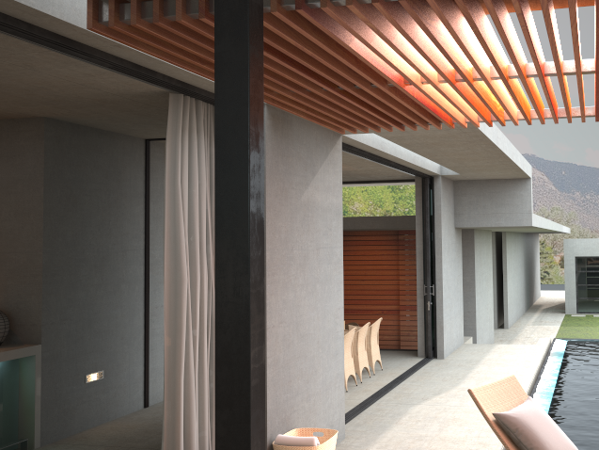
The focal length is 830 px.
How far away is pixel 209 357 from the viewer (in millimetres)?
6869

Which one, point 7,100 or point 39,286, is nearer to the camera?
point 7,100

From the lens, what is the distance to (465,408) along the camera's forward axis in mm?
10399

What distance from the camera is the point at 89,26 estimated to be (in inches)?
150

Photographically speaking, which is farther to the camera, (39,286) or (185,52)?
(39,286)

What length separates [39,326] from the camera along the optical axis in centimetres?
773

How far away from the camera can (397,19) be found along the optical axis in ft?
12.1

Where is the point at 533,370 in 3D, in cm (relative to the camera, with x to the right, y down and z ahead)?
(376, 233, 1319)

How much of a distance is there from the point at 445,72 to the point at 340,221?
425cm

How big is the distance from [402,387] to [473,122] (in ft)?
19.9

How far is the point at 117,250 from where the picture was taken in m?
8.86

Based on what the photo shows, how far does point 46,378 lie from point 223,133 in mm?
5696

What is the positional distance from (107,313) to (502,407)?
456 centimetres

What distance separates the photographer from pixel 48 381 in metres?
7.80

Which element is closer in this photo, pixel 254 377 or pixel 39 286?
pixel 254 377

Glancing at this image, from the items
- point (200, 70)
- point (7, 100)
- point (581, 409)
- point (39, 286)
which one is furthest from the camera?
point (581, 409)

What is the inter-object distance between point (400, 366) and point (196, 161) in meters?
8.07

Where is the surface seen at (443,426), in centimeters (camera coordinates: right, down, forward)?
(163, 228, 940)

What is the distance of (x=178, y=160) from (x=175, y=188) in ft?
0.71

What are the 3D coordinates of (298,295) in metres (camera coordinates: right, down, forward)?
(0.00, 0.64, 7.71)

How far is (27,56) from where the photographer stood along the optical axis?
17.2 feet

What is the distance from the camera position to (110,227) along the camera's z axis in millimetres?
8750

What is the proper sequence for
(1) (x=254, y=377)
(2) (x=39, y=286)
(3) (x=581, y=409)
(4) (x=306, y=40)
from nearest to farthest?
(1) (x=254, y=377)
(4) (x=306, y=40)
(2) (x=39, y=286)
(3) (x=581, y=409)
